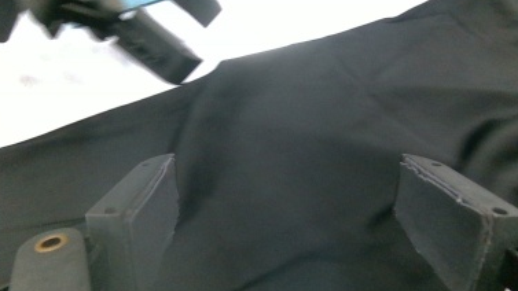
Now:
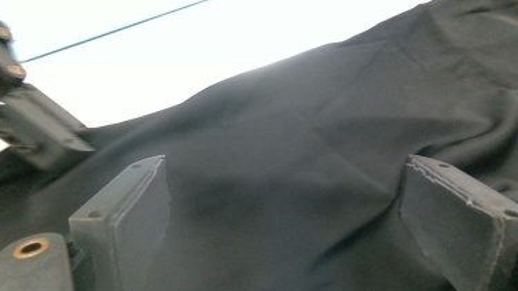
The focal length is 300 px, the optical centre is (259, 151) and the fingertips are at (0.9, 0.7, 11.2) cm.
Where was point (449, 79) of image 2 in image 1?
[514, 52]
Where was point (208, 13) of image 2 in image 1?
out of view
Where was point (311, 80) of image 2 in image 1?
[364, 51]
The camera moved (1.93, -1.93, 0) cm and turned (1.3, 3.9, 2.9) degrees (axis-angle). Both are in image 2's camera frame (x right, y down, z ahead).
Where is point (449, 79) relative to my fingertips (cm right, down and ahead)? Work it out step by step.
Match in image 1: (514, 52)
Lens distortion: small
With the camera's turn undone = (514, 52) rotated by (-1.3, -3.9, -2.9) degrees = (474, 53)
Shift in y = 53 - 79 = -26 px
Pixels from centre = 53 - 151 = -98 px
Depth = (focal length * move down - pixels from centre * move ahead) / shift = (300 * (-1.93) - (-98) * 0) / (-26) = (-579 - 0) / (-26) = -579 / (-26) = 22.3 cm
Right of the camera: about 14.3 cm
Down from the camera: about -5.5 cm
Offset = (right, down, depth) - fingertips = (14.3, -5.5, 22.3) - (0.9, 0.7, 11.2) = (13.4, -6.2, 11.1) cm
Is that point where the fingertips would close? no
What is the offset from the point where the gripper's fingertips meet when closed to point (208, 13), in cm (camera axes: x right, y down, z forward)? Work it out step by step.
Match in image 1: out of view, so can't triangulate
Estimated depth: about 29.5 cm
Right of the camera: about -5.1 cm
Down from the camera: about -13.8 cm
Offset = (right, down, depth) - fingertips = (-5.1, -13.8, 29.5) - (0.9, 0.7, 11.2) = (-6.0, -14.5, 18.3) cm
Is that point where the fingertips would close? no
